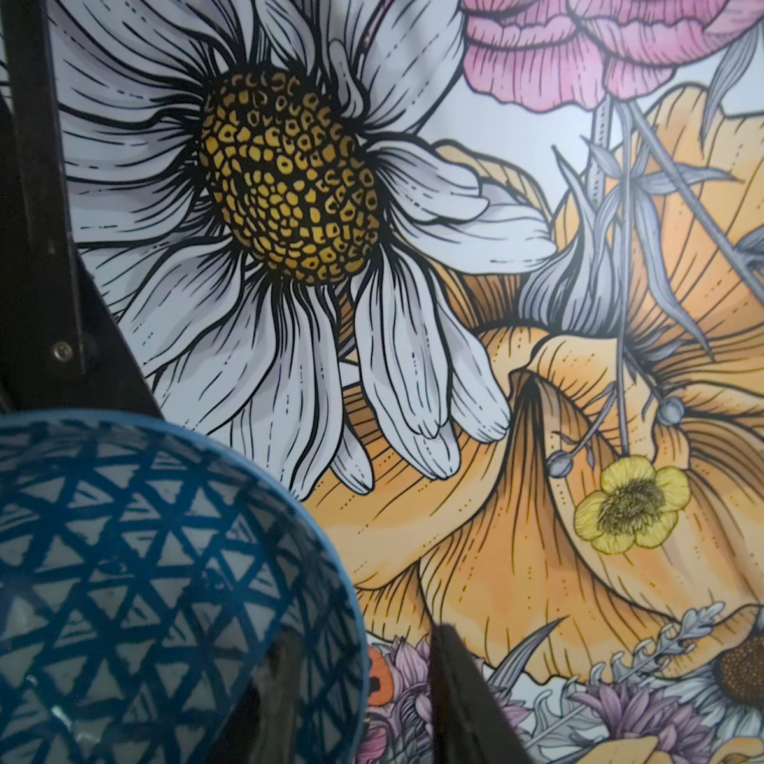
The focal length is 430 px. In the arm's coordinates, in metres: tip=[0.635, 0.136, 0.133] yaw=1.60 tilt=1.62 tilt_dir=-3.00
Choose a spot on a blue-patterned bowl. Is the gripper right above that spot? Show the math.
Blue-patterned bowl: pixel (69, 563)
Where the gripper would land: (360, 649)
Gap right in the image ≈ -0.029 m
Gap up in the image ≈ 0.031 m
Image right, in the arm's axes = (cos(yaw), sin(yaw)) = (cos(1.60), sin(1.60)) = (-0.029, 1.000)
Image up, in the arm's axes = (-sin(yaw), cos(yaw)) = (-1.000, -0.029)
Move = gap right × image right + gap up × image up = -0.029 × (-0.029, 1.000) + 0.031 × (-1.000, -0.029) = (-0.030, -0.030) m
Target = tip + move = (0.635, 0.136) + (-0.030, -0.030) = (0.605, 0.106) m
Length of the move = √((-0.030)² + (-0.030)²) = 0.042 m
Lined up (within 0.02 m)? 0.042 ≥ 0.02, so no
